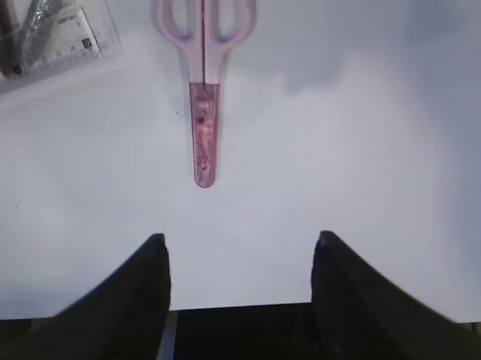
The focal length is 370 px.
Is the pink scissors at pixel (202, 91) at a distance of less than 61 mm from the tips of the gripper fingers?
[a] Yes
[b] No
-> [b]
